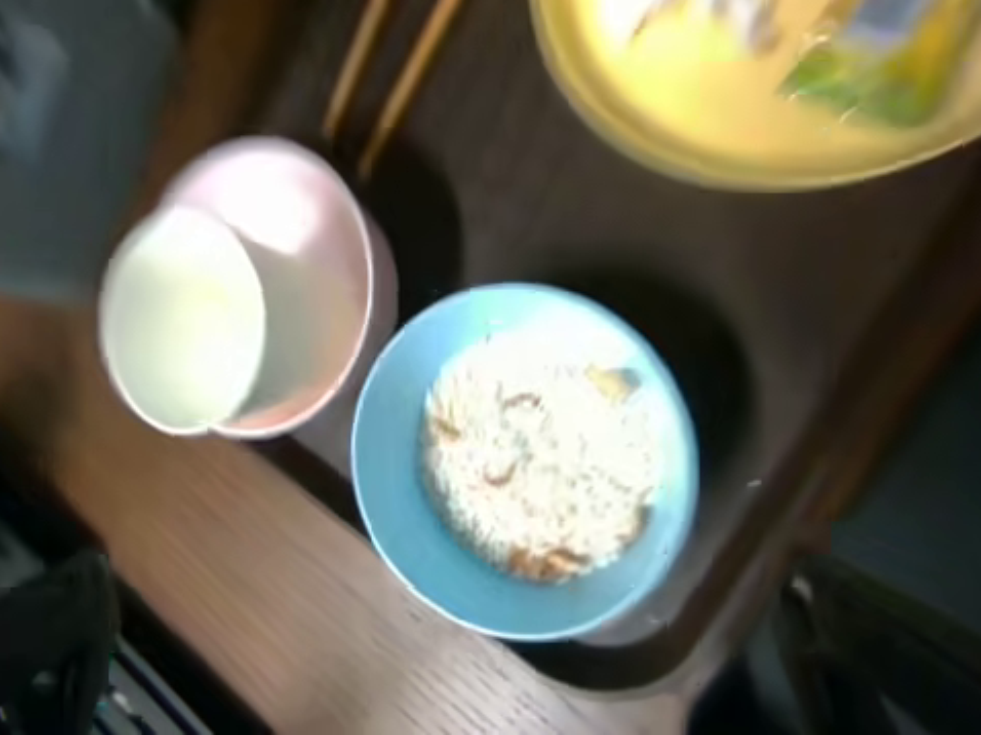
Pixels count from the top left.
How far in front of the end effector tip, along its axis, is the yellow plate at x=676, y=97? Answer in inches.
7.5
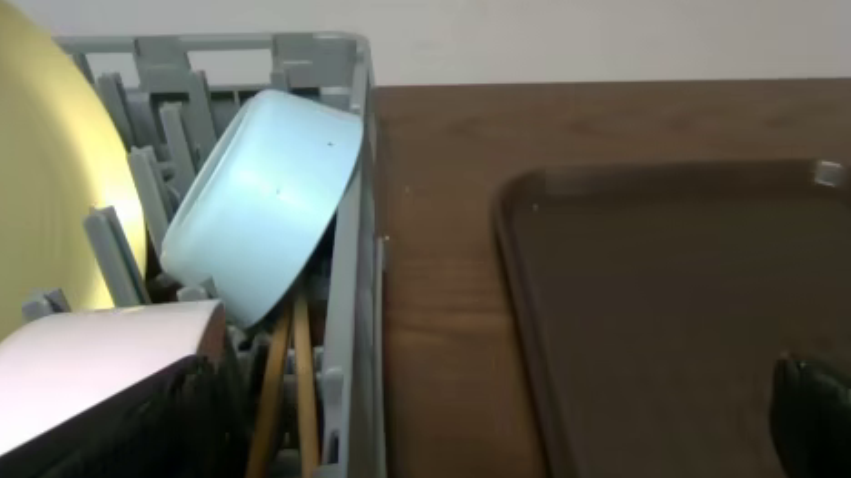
How far in front of the end effector tip, along its axis, is the round yellow plate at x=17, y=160? Answer in inches.
7.2
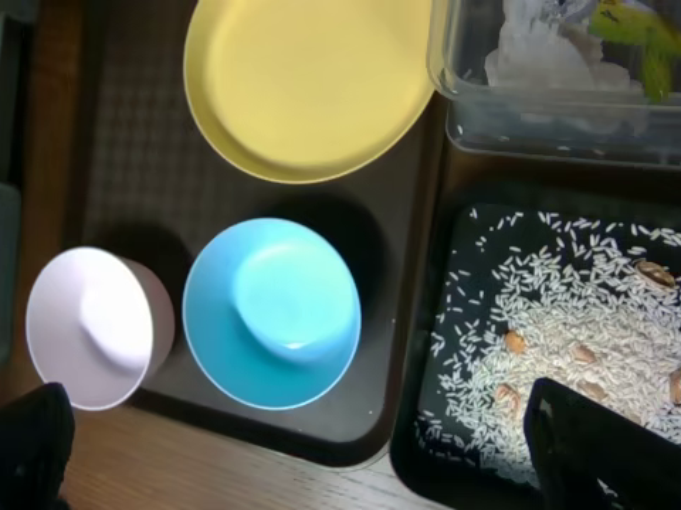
How far in front of the end effector tip, along its axis, is the black tray at x=162, y=196? Answer in inches.
11.1
